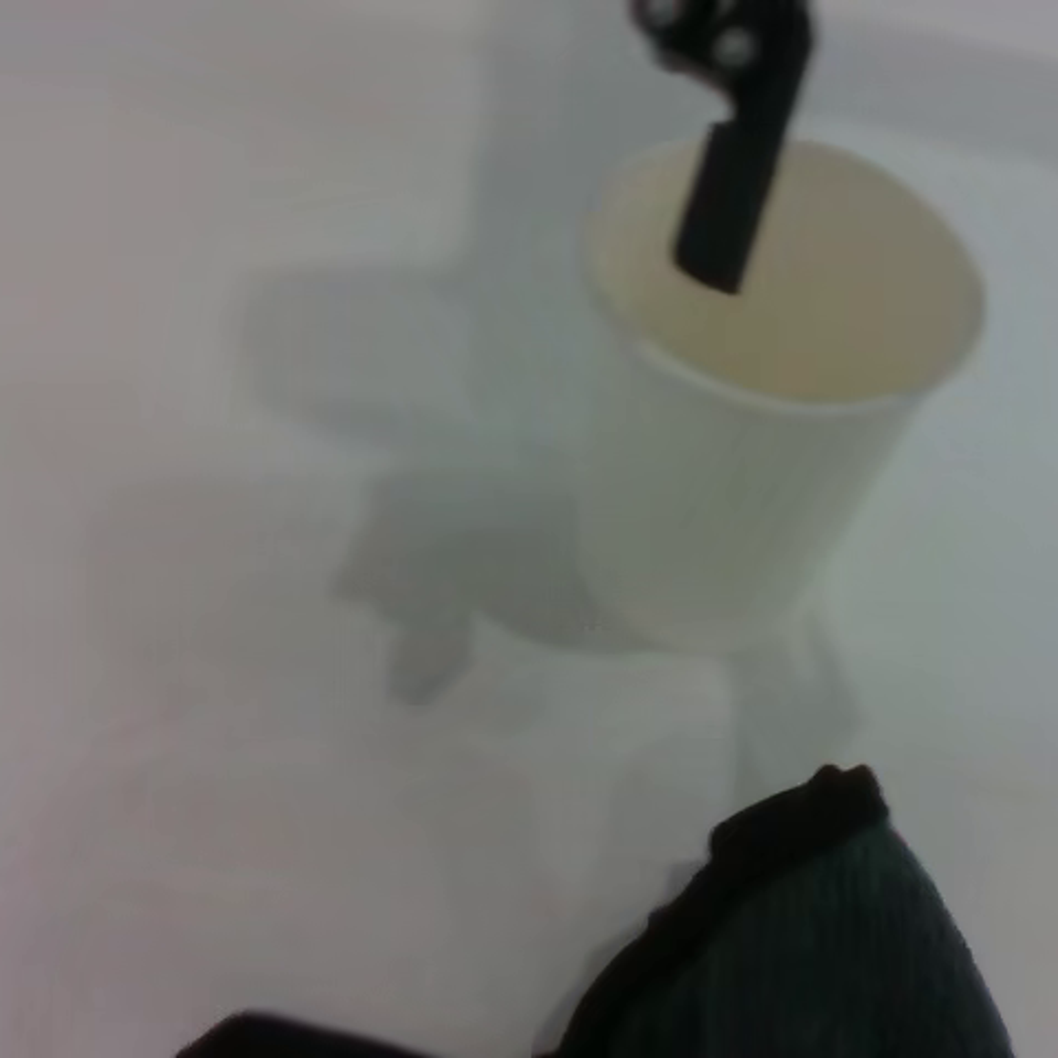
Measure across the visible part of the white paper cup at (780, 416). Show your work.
Actual size ~ 9.7 cm
Endpoints: (771, 634), (792, 147)
Size in pixels = sqrt((792 - 771)**2 + (634 - 147)**2) = 487 px
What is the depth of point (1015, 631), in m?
0.29
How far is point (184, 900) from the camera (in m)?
0.22
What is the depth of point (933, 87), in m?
0.43
